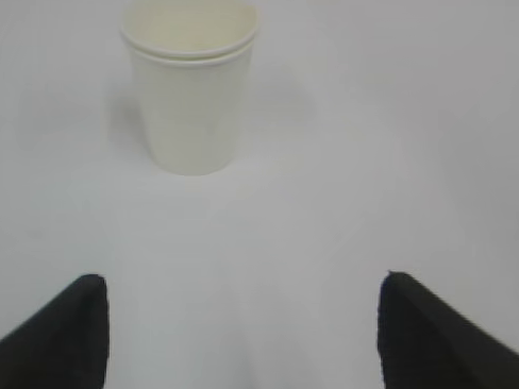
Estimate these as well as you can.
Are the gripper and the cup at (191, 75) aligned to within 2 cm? No.
